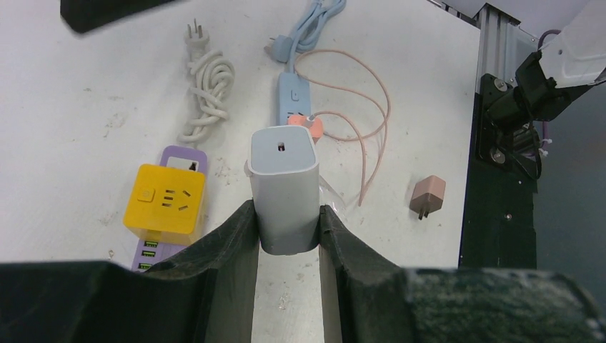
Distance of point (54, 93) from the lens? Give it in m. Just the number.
0.366
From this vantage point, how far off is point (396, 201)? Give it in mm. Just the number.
446
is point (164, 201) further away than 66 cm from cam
no
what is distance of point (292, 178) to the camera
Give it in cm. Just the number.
11.2
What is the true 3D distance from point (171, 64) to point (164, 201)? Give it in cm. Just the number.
23.8
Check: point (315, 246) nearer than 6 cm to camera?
no
